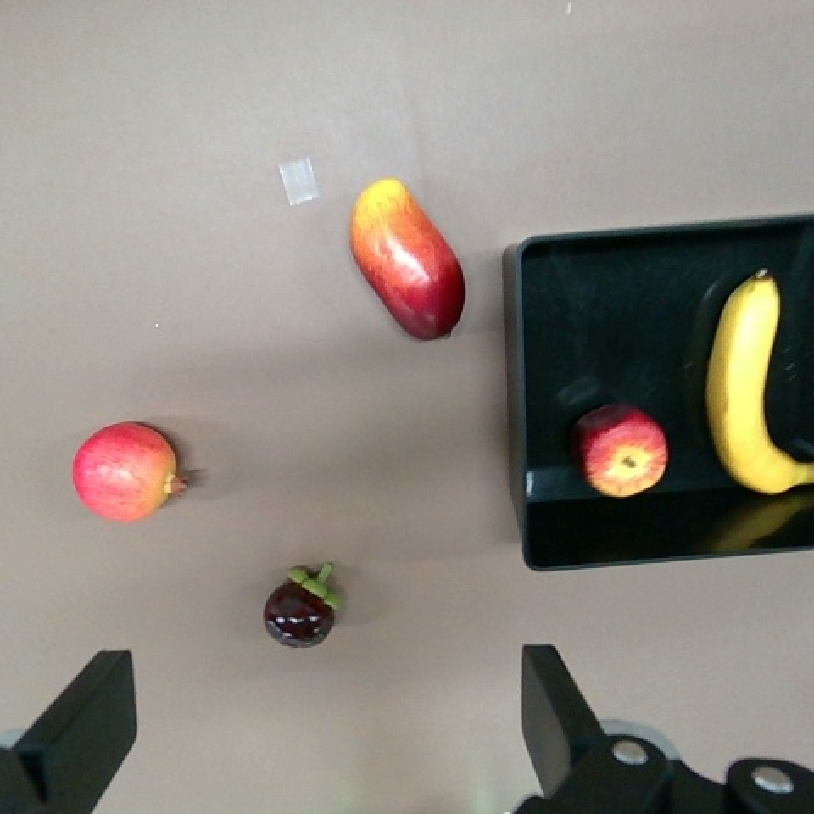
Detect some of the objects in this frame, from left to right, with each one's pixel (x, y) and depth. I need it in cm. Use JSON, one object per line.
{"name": "red apple", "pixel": [126, 470], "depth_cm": 50.1}
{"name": "white tape piece", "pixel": [297, 175], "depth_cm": 49.9}
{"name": "red apple", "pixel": [394, 243], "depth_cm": 46.6}
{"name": "red apple", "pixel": [621, 450], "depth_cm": 49.7}

